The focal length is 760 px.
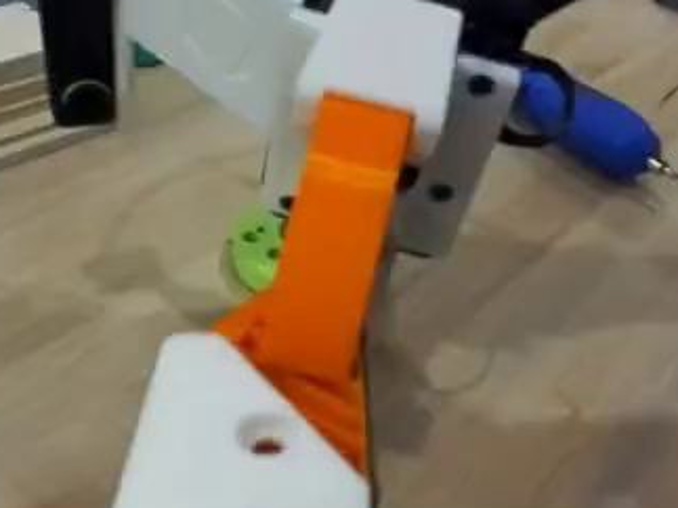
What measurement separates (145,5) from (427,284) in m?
0.228

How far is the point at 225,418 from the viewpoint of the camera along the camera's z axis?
11.2cm

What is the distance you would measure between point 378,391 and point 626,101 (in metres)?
0.392

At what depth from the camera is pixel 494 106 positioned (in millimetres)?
209

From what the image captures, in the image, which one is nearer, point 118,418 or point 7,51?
point 118,418

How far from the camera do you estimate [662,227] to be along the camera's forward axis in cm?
49.5

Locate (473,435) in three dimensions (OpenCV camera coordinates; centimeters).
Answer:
(6.3, 8.5, 35.4)

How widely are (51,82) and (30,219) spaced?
0.177m

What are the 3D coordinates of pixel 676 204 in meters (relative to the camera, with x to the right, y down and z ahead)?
(0.233, -0.034, 0.519)

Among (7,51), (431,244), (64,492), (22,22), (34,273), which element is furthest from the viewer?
(22,22)

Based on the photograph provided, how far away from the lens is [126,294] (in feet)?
1.336

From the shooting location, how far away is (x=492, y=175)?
527 mm

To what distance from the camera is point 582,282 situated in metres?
0.447

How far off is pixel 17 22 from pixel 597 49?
495 mm

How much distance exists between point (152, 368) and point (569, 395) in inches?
8.10

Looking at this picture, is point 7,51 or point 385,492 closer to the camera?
point 385,492

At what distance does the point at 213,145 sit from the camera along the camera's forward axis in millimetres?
525

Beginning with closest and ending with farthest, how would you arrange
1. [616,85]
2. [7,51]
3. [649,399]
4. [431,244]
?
[431,244]
[649,399]
[7,51]
[616,85]

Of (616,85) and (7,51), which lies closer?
(7,51)

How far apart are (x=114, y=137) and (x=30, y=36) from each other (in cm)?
8.3

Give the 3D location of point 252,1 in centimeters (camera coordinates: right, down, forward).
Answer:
(-2.6, -7.8, 23.6)

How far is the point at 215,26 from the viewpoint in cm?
25.2

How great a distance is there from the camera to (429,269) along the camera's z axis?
444mm
